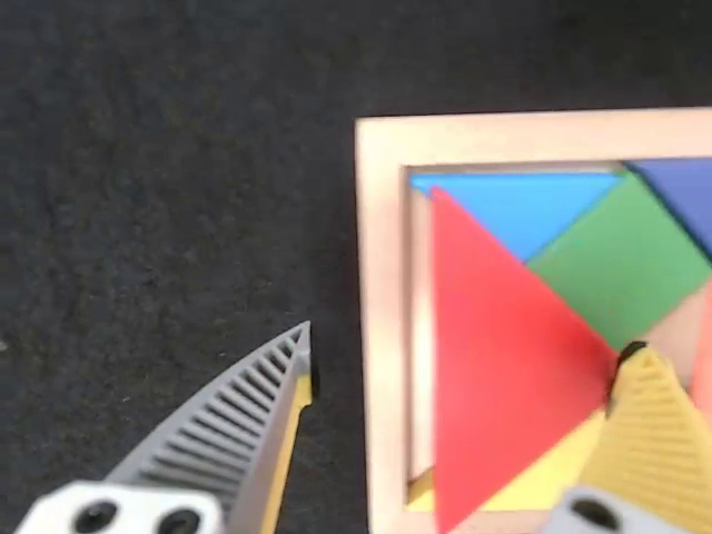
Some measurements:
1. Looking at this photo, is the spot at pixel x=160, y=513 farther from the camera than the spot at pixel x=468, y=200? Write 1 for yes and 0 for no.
0
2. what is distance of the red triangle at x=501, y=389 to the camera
From where the picture was taken, the red triangle at x=501, y=389 is about 12.8 cm away.
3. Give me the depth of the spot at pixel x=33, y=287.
Seen from the camera, the spot at pixel x=33, y=287 lies at a depth of 13.4 cm.
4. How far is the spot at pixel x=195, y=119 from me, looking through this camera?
The depth of the spot at pixel x=195, y=119 is 12.1 cm.
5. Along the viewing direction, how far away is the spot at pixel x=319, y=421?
Along the camera's viewing axis, the spot at pixel x=319, y=421 is 14.7 cm out.
